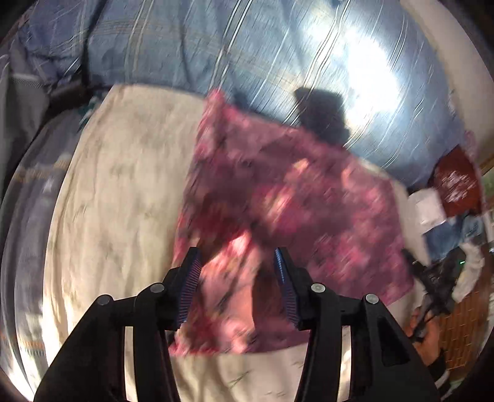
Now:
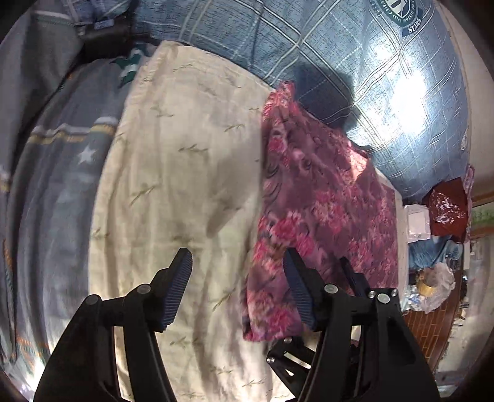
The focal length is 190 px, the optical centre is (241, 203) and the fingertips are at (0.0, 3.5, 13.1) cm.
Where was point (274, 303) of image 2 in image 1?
[204, 310]
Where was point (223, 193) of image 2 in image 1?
[145, 204]
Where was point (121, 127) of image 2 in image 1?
[72, 162]
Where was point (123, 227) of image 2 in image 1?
[67, 238]
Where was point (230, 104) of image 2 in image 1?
[164, 126]
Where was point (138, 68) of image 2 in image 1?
[92, 113]
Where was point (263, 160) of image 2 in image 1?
[192, 168]
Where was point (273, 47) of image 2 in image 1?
[203, 64]
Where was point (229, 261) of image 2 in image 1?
[150, 267]
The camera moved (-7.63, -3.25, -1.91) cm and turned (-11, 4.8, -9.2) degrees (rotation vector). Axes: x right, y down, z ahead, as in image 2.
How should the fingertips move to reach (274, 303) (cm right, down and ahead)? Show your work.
Same point in image 1: (204, 310)
Lens distortion: too large to triangulate
Depth by eye ~ 14.1 cm
Right of the camera ~ 2.8 cm
Down from the camera ~ 8.3 cm
From the fingertips = (right, down, depth) - fingertips = (2.8, 8.3, 14.1) - (0.0, 3.5, 13.1) = (2.8, 4.8, 1.0) cm
Between the fingers? no
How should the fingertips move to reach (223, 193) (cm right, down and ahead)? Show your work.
Same point in image 1: (145, 204)
Lens distortion: too large to triangulate
Depth by eye ~ 15.9 cm
Right of the camera = (x - centre x) * depth / focal length = (223 - 241) * 15.9 / 190 = -1.5 cm
Down from the camera = (y - centre y) * depth / focal length = (193 - 203) * 15.9 / 190 = -0.8 cm
From the fingertips = (right, down, depth) - fingertips = (-1.5, -0.8, 15.9) - (0.0, 3.5, 13.1) = (-1.5, -4.3, 2.8) cm
Between the fingers? no
